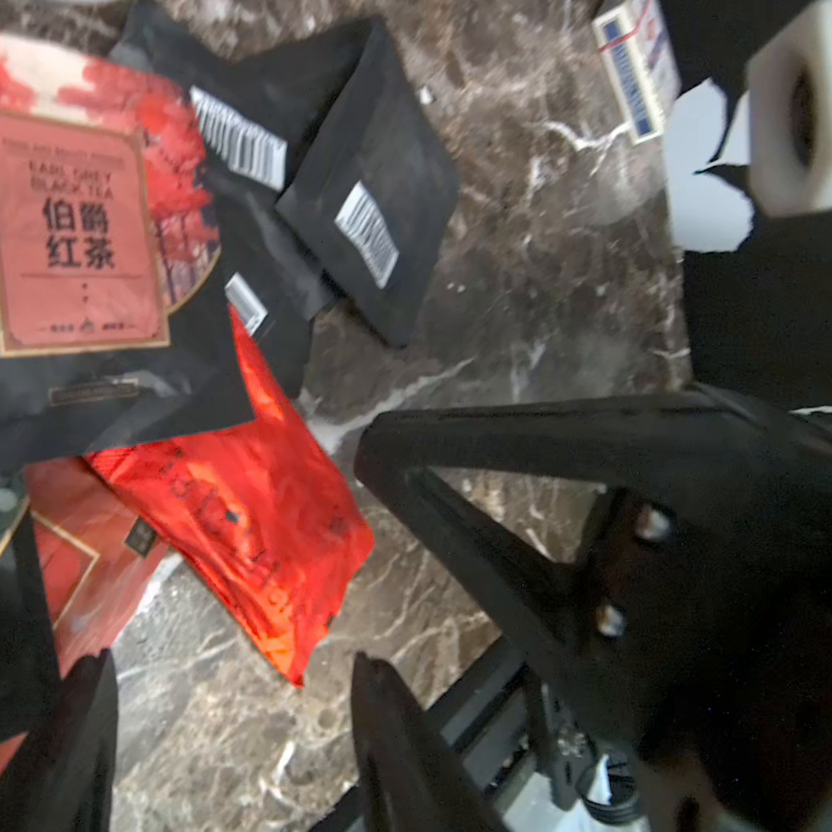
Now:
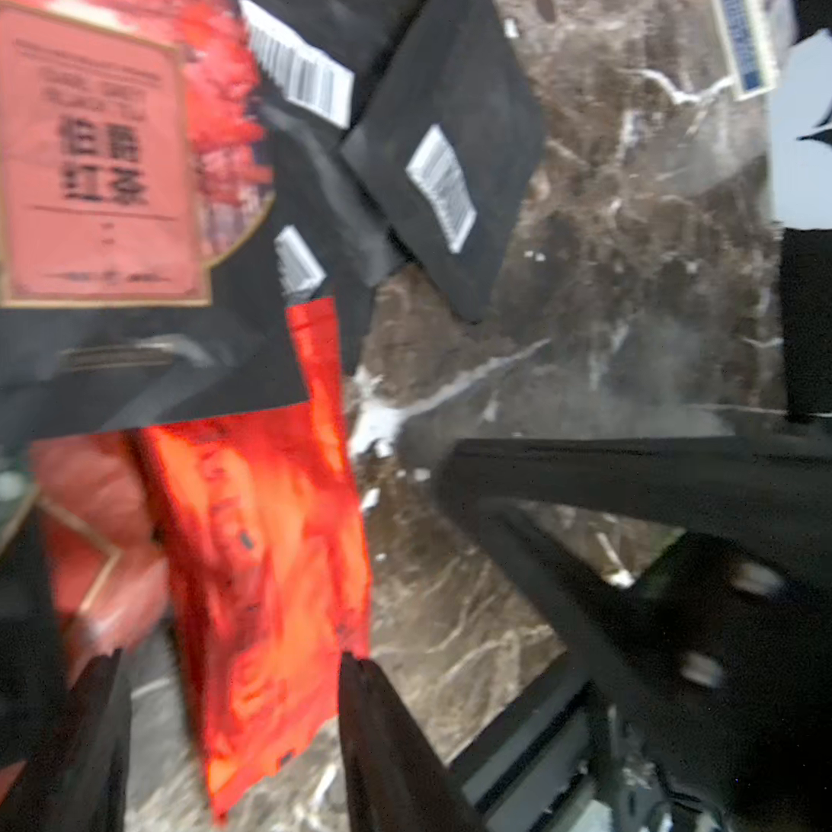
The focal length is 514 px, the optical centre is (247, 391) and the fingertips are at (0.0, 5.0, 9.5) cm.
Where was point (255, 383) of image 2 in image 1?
[211, 407]
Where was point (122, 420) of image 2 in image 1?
[100, 444]
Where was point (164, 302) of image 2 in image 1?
[133, 345]
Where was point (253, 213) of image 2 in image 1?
[204, 266]
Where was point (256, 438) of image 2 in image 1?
[215, 452]
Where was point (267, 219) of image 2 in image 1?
[215, 270]
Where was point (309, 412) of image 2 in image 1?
[259, 429]
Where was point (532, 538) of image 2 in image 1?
[453, 506]
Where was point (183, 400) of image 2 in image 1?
[150, 424]
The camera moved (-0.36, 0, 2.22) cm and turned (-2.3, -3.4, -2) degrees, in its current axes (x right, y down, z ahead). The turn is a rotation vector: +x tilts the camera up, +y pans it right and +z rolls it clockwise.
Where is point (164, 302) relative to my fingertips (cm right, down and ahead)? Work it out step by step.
In image 1: (133, 345)
Lens distortion: small, but non-square pixels can throw off triangulation
Depth: about 9.9 cm
Right of the camera = (x - centre x) * depth / focal length = (164 - 247) * 9.9 / 514 = -1.6 cm
Down from the camera = (y - centre y) * depth / focal length = (302 - 391) * 9.9 / 514 = -1.7 cm
Offset = (right, down, depth) - fingertips = (-1.6, -1.7, 9.9) - (0.0, 5.0, 9.5) = (-1.6, -6.7, 0.4) cm
Is that point where the fingertips would close? no
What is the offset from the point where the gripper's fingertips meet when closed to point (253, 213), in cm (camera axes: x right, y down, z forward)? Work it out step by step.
In image 1: (204, 266)
Lens distortion: small
With the camera's turn undone = (204, 266) rotated by (2.3, 3.4, 2) degrees = (239, 243)
Disparity in y = 243 - 213 = 30 px
Pixels from centre = 243 - 391 = -148 px
Depth = (focal length * move down - pixels from centre * move ahead) / disparity = (514 * 0 - (-148) * 2.22) / 30 = (0 - (-328.56)) / 30 = 328.56 / 30 = 11.0 cm
Right of the camera: about 0.1 cm
Down from the camera: about -3.6 cm
Offset = (right, down, depth) - fingertips = (0.1, -3.6, 11.0) - (0.0, 5.0, 9.5) = (0.1, -8.6, 1.5) cm
Is that point where the fingertips would close? no
